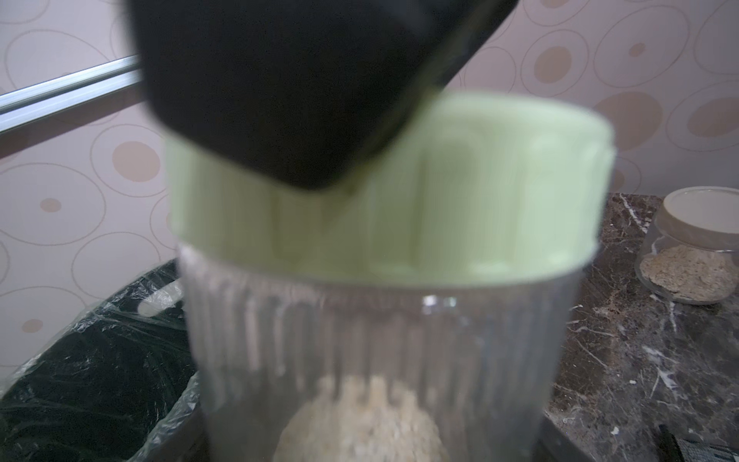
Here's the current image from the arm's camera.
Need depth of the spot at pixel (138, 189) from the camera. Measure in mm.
419
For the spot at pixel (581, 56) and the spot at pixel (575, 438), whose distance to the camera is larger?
spot at pixel (581, 56)
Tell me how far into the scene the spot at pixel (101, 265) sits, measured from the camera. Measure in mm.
400
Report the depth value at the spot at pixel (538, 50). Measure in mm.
483
